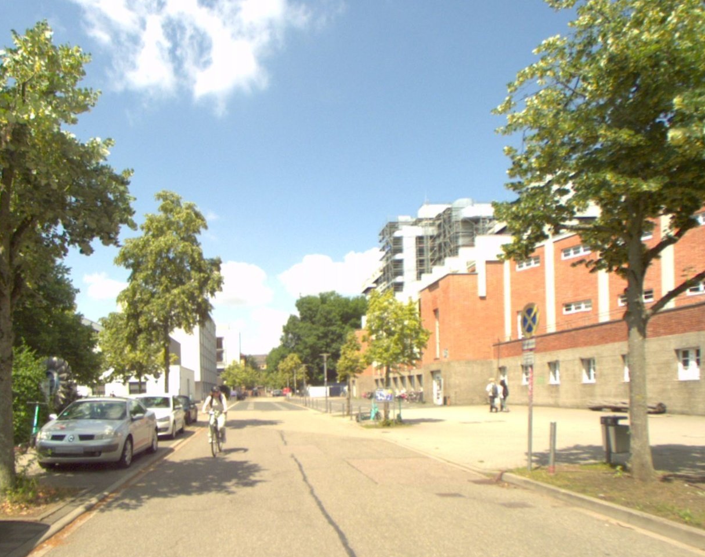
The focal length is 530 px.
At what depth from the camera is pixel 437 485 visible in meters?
9.38

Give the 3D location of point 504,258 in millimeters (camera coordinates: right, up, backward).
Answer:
(2303, 231, -9156)

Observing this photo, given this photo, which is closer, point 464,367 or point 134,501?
point 134,501

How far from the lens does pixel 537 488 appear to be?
8448mm

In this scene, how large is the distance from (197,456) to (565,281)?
2897 cm

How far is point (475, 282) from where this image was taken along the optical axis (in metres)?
38.5

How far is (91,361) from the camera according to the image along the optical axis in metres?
25.9

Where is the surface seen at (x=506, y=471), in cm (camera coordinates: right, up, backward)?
(308, -393, -1088)

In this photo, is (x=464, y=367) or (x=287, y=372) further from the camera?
(x=287, y=372)

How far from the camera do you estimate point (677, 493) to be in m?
7.90

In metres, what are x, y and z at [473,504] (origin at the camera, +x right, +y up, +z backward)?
(1.78, -3.33, -7.75)

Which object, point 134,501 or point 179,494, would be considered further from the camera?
point 179,494

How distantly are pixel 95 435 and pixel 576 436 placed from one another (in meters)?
14.4

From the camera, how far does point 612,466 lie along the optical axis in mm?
9586

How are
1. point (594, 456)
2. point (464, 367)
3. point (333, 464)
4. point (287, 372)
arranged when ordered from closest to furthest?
point (333, 464)
point (594, 456)
point (464, 367)
point (287, 372)

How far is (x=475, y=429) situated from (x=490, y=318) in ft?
61.1

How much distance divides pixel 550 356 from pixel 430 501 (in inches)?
992

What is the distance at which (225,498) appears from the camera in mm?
7525

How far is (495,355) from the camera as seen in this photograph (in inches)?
1486

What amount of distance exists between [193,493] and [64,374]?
17.6 m

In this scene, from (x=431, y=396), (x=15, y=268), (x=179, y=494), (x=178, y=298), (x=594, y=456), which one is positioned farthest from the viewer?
(x=431, y=396)

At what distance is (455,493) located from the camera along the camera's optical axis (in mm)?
8689

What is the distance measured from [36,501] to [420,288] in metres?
48.2
